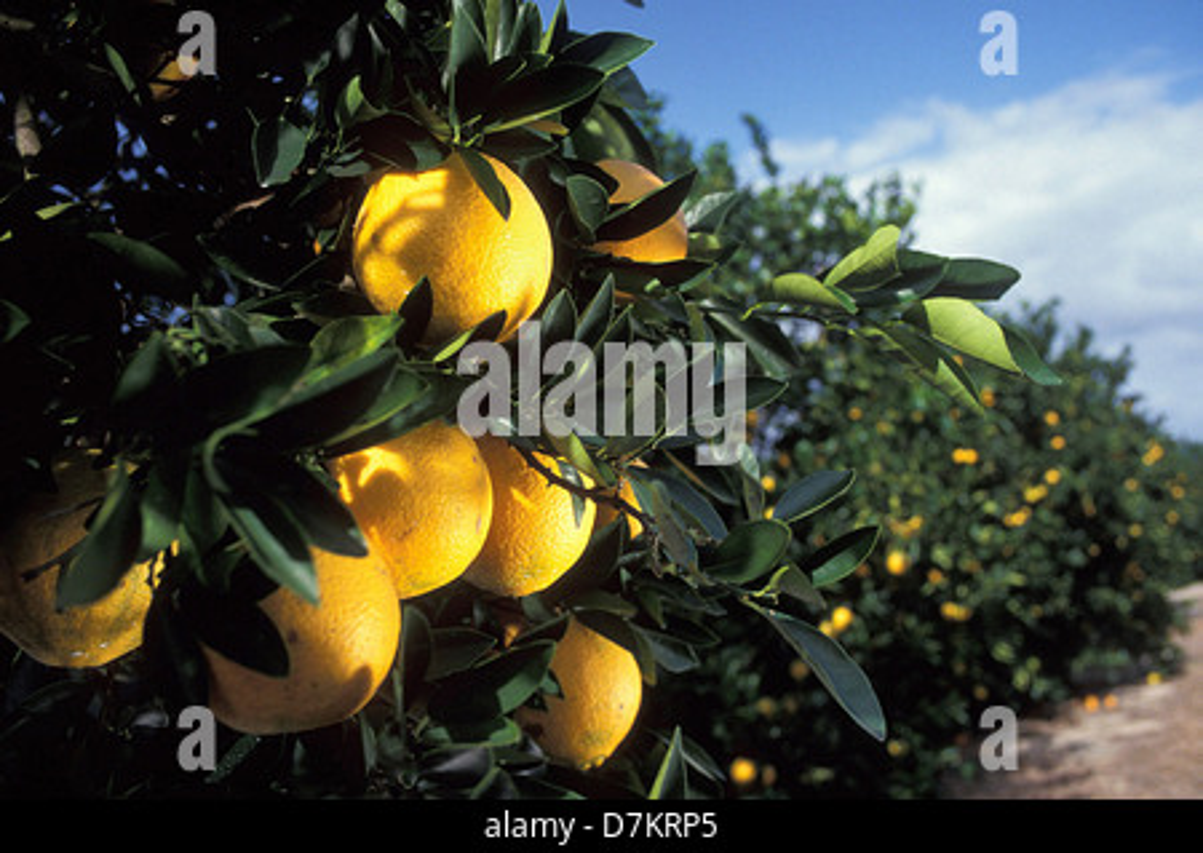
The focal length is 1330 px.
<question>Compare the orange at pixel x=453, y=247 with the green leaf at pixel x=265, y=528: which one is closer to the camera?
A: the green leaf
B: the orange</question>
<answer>A</answer>
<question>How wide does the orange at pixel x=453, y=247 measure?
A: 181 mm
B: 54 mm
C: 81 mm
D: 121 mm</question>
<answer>C</answer>
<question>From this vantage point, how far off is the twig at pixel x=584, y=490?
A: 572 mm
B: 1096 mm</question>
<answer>A</answer>
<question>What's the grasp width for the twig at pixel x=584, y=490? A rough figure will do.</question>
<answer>4 mm</answer>
